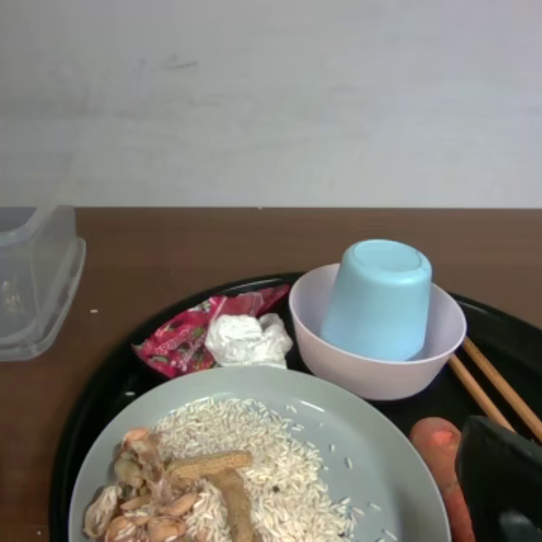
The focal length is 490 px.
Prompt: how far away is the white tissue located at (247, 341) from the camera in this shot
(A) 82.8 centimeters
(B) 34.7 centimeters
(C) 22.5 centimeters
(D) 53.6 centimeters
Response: B

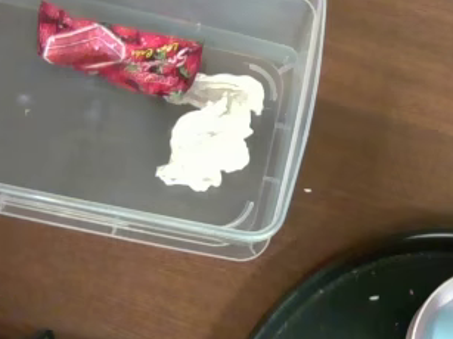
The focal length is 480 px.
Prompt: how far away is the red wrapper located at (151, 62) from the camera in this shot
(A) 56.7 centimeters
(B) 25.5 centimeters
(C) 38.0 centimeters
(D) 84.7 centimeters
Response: C

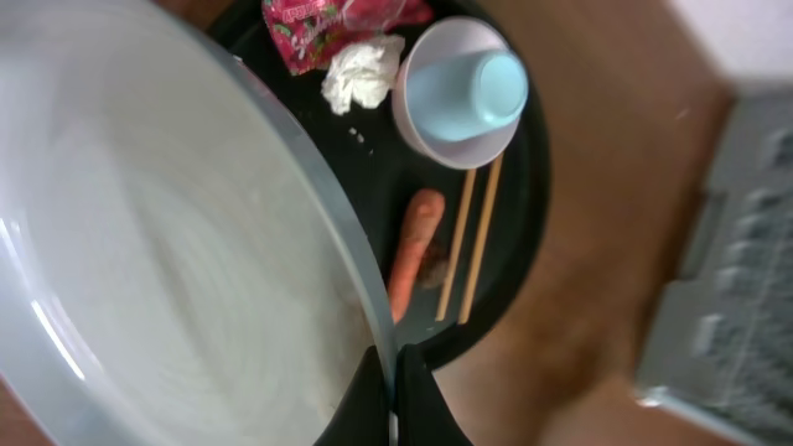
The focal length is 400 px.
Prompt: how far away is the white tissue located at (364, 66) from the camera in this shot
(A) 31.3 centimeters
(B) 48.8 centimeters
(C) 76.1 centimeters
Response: A

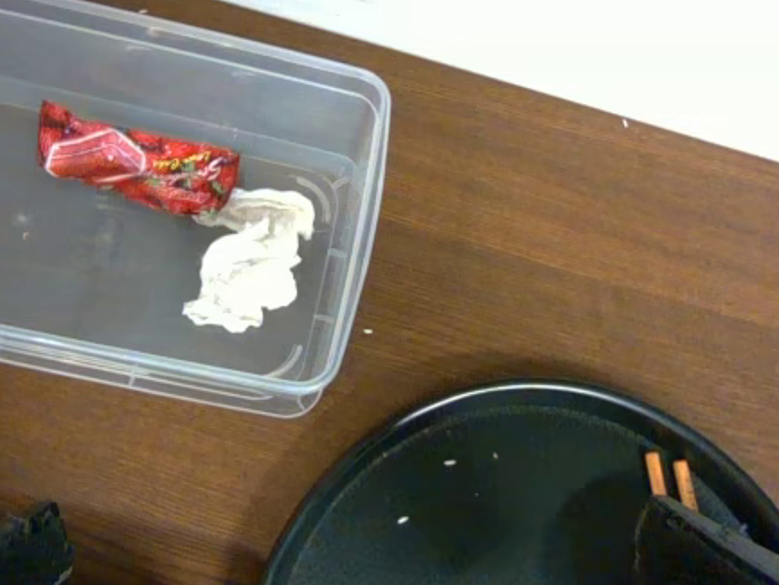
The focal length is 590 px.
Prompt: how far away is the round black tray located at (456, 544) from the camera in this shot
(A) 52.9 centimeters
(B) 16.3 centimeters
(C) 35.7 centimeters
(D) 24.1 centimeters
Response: C

